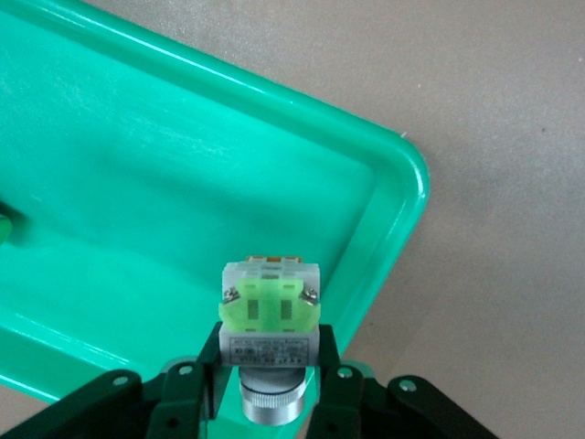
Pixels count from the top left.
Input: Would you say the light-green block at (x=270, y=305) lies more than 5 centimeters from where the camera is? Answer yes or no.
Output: Yes.
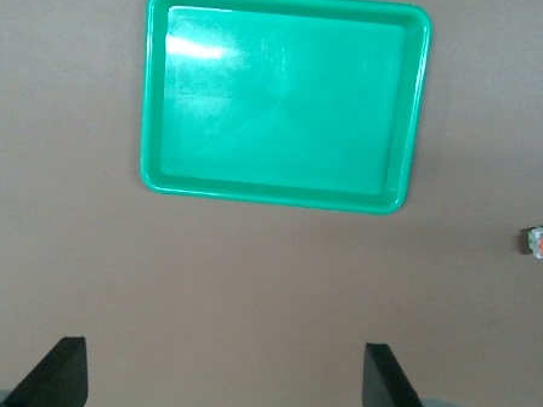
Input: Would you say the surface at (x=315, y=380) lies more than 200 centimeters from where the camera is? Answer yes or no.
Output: No.
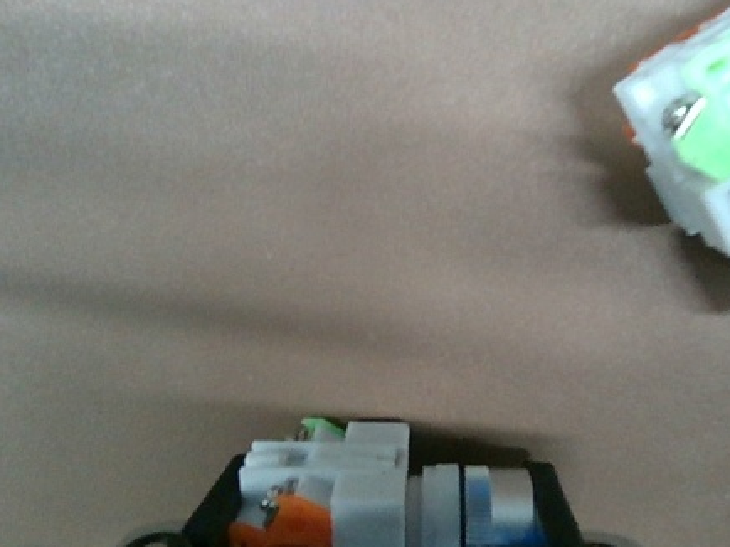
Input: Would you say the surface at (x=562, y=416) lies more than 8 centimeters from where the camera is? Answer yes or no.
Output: Yes.
